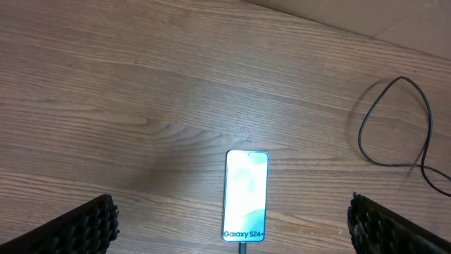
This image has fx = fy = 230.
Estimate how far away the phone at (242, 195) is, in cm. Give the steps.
True size ≈ 7.4 cm
Edge pixels: (224, 195), (265, 197)
Size in the image = sqrt((265 - 224)^2 + (197 - 195)^2) = 41 px
Distance from the camera = focal length * true size / size in the image = 230 * 7.4 / 41 = 41.5 cm
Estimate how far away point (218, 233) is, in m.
0.397
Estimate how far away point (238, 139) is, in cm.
41.2
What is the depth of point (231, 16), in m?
0.423
